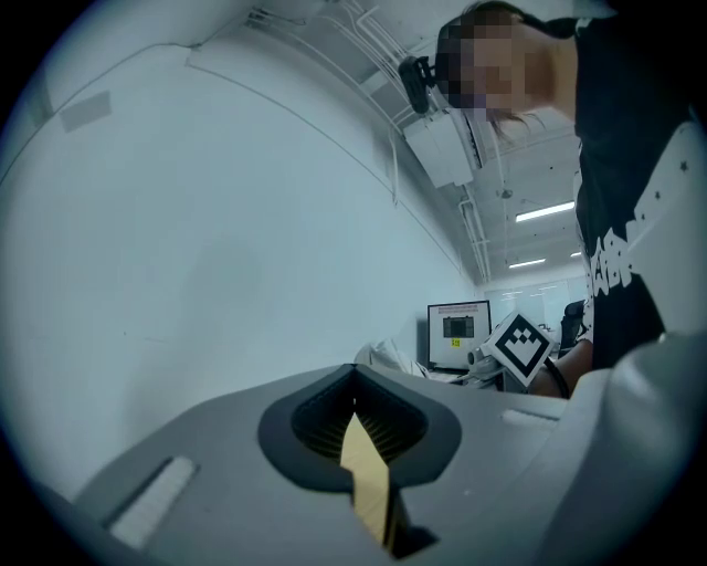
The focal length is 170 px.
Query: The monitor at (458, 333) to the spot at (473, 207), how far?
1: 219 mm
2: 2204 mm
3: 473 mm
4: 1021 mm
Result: 2
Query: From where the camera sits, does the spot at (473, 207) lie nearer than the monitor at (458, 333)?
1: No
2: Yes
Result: 1
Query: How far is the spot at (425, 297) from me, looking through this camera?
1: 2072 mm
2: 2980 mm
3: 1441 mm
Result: 3
